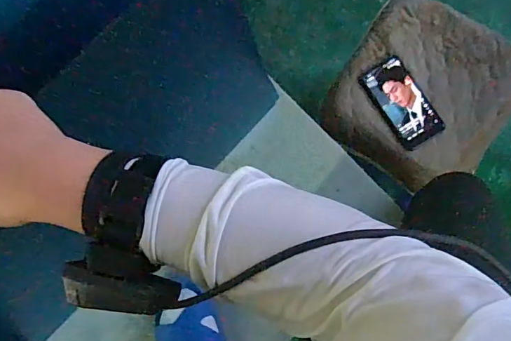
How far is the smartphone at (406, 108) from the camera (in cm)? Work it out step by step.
Opposite edges: (373, 65), (426, 141)
Physical size across the view ≈ 16.7 cm
Size in the image = √((426 - 373)² + (141 - 65)²) = 93 px
Focal length ≈ 440 px
Distance = focal length × physical size / size in the image = 440 × 16.7 / 93 = 79.0 cm
